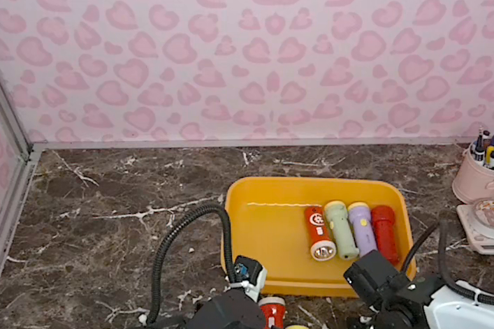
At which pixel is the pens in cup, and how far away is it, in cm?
(489, 150), 102.1 cm
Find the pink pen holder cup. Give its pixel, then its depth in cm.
(476, 183), 105.3 cm
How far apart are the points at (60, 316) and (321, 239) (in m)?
0.508
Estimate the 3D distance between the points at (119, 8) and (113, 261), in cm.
49.3
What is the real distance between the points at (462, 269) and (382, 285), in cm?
37.7
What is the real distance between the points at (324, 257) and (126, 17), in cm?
60.5
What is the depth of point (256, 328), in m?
0.545
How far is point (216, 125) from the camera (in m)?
1.229
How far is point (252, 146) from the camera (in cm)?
123.4
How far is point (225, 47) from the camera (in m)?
1.078
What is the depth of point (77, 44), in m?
1.067
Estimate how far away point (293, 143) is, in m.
1.253
